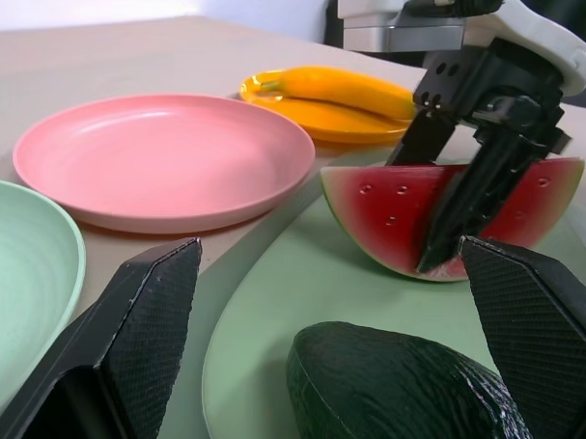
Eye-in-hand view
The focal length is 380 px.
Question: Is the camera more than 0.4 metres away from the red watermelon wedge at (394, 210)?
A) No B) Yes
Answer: A

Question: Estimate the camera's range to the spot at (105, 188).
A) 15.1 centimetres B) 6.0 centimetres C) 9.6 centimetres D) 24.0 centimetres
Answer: D

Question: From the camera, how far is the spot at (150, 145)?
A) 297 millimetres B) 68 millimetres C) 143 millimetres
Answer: A

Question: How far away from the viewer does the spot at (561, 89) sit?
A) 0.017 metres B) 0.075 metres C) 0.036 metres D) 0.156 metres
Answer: D

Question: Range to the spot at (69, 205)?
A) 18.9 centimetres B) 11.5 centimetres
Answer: A

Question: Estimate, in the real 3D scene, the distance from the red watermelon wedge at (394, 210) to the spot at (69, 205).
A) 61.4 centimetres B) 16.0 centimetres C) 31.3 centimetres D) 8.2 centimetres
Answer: B

